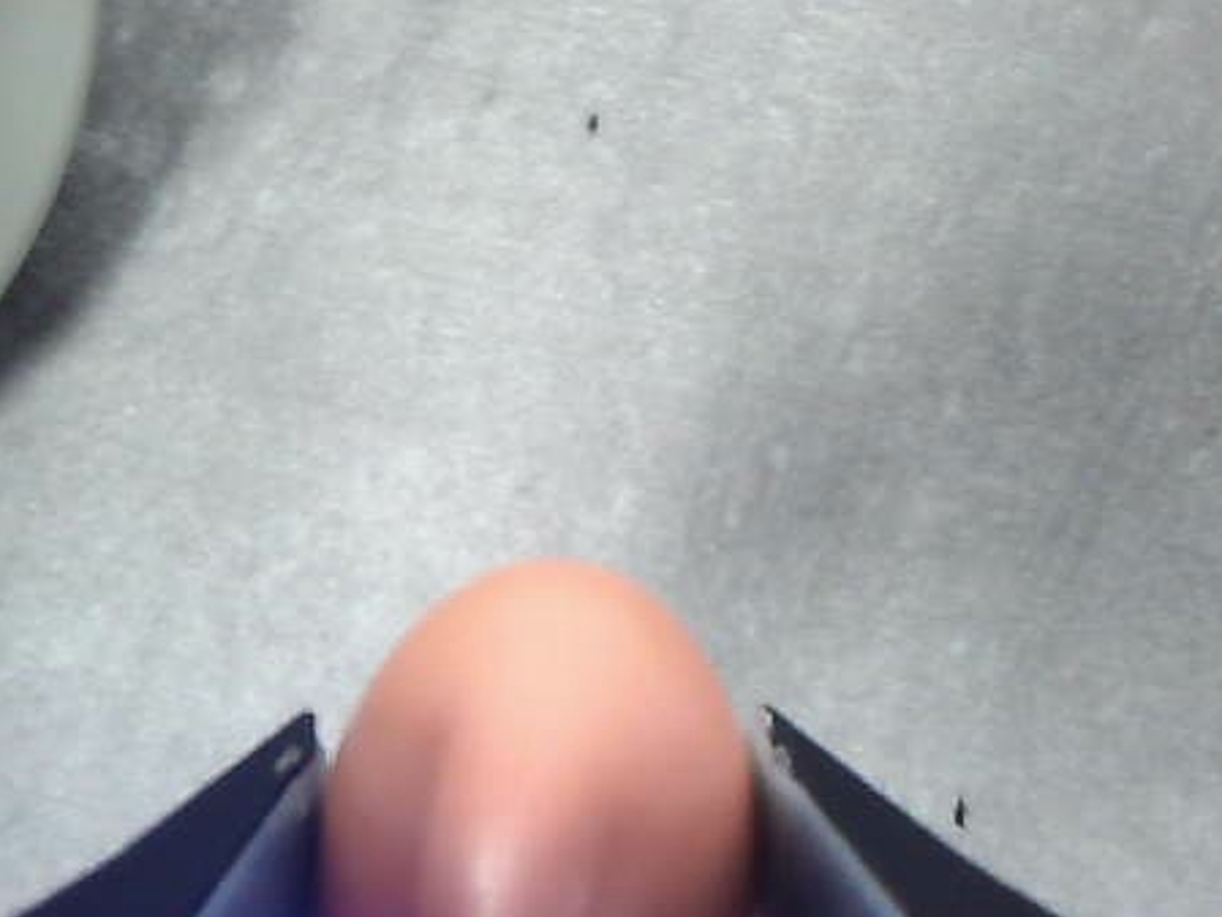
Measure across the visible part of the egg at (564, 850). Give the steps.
Actual size: about 3.8 cm
Opposite edges: (322, 850), (752, 850)
Size in pixels = 752 - 322 = 430 px
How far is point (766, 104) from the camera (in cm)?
27.2
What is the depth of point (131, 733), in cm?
26.1
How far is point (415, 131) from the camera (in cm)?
27.7
